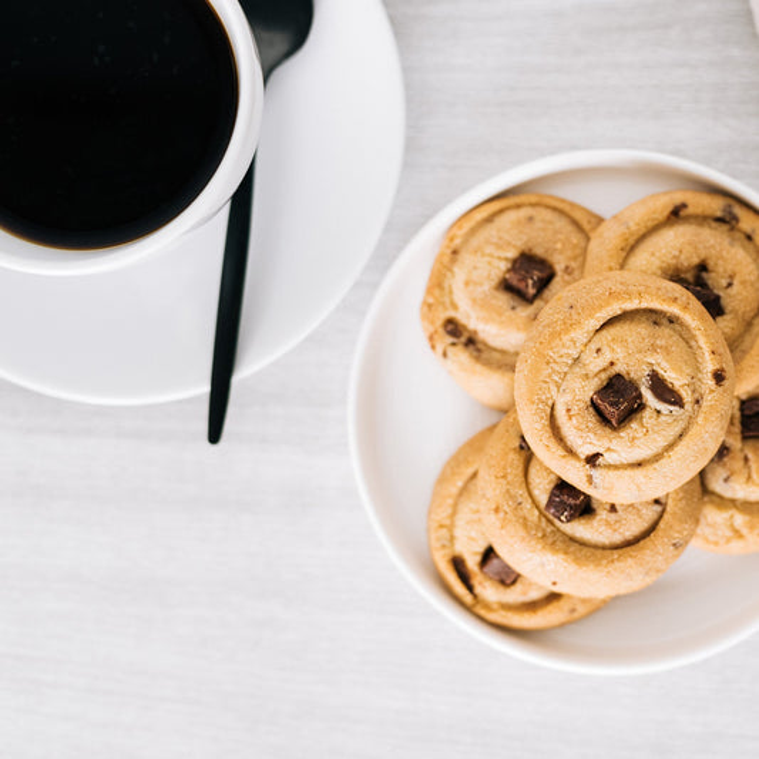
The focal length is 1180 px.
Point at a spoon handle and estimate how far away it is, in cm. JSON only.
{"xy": [231, 306], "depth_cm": 33.6}
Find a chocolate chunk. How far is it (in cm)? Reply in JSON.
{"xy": [617, 400], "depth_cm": 30.2}
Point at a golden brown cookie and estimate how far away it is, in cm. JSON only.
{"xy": [624, 386], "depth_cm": 30.4}
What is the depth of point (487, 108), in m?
0.391
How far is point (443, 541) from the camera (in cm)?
37.6
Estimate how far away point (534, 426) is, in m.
0.311
